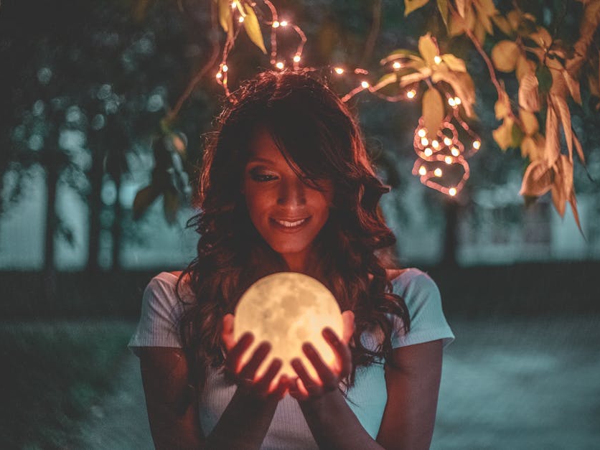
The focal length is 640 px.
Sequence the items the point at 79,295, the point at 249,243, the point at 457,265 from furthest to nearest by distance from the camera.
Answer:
the point at 457,265
the point at 79,295
the point at 249,243

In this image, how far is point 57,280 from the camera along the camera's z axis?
15.5m

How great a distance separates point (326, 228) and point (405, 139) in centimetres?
992

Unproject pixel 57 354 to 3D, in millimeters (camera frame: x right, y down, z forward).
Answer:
(-3424, 1831, 8955)

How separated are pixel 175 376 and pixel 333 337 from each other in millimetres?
808

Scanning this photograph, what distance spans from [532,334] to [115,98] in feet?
28.9

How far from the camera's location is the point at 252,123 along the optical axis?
7.43 feet

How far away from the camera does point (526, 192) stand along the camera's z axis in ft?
7.47

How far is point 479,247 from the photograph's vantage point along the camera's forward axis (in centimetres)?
2248

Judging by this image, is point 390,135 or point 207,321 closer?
point 207,321

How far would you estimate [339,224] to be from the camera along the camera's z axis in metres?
2.45

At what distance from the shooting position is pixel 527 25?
7.50 feet

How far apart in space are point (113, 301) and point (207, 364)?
13068 millimetres

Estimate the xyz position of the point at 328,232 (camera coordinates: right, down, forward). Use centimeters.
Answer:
(11, 3, 247)

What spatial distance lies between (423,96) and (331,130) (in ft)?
1.31

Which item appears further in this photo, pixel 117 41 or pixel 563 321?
pixel 563 321

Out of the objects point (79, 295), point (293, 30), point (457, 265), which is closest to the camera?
point (293, 30)

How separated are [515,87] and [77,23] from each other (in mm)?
9407

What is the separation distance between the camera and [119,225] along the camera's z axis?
14048 millimetres

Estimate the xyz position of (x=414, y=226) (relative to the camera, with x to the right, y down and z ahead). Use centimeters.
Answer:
(405, 5, 2266)

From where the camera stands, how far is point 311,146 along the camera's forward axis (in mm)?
2157

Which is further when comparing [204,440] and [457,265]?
[457,265]

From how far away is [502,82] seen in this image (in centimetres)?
280
